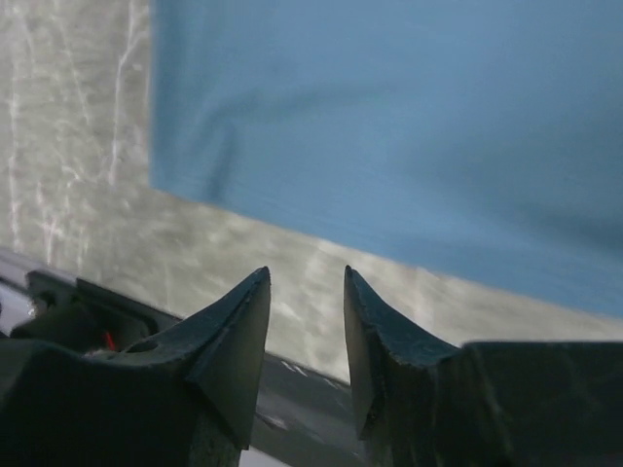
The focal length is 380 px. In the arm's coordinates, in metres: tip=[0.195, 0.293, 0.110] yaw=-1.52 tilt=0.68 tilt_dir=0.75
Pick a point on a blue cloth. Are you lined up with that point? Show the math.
Blue cloth: pixel (440, 135)
Going straight down, the gripper lands at: (387, 208)
Gap right in the image ≈ 0.026 m
Gap up in the image ≈ 0.045 m
Image right, in the arm's axes = (cos(yaw), sin(yaw)) = (cos(-1.52), sin(-1.52)) = (0.051, -0.999)
Image up, in the arm's axes = (-sin(yaw), cos(yaw)) = (0.999, 0.051)
Move = gap right * image right + gap up * image up = 0.026 * (0.051, -0.999) + 0.045 * (0.999, 0.051) = (0.046, -0.024) m
Goal = tip + move = (0.195, 0.293) + (0.046, -0.024) = (0.241, 0.269) m
Length of the move = sqrt(0.046^2 + (-0.024)^2) = 0.052 m
Lined up (within 0.02 m)? 0.052 >= 0.02, so no
